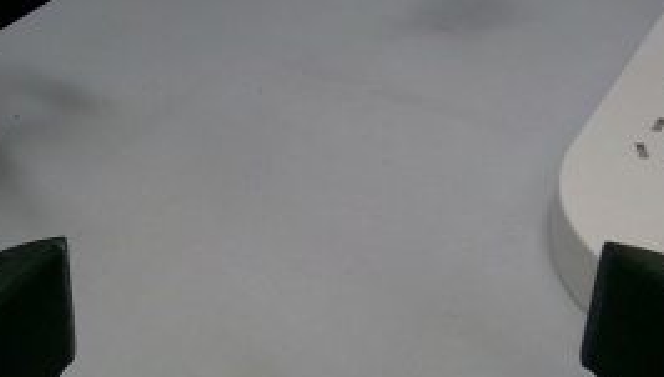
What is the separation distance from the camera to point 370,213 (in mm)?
235

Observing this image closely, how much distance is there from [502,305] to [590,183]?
0.049 meters

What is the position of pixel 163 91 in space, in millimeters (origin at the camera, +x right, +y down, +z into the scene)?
(-111, -64, 350)

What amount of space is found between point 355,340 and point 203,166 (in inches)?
5.37

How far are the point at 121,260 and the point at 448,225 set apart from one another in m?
0.149

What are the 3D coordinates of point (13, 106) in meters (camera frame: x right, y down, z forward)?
(-0.241, -0.063, 0.390)

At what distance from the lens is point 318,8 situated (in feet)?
1.246

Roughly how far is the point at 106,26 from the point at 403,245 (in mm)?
362

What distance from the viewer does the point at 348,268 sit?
8.52 inches

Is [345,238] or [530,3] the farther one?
[530,3]

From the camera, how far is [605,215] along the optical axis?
0.173m

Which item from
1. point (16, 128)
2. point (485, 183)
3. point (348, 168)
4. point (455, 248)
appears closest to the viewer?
point (455, 248)

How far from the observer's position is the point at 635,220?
169mm

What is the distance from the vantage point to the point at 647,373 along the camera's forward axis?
0.085 meters

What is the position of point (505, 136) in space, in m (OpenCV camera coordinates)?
(0.076, -0.023, 0.250)

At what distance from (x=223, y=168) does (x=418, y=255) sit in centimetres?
11.6

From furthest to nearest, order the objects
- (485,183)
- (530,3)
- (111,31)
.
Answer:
(111,31), (530,3), (485,183)

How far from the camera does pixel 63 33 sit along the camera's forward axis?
465mm

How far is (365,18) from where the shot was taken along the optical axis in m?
0.355

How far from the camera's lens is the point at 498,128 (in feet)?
0.836

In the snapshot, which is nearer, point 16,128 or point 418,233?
point 418,233

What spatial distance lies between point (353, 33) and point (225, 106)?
92mm

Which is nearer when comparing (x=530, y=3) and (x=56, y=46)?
(x=530, y=3)
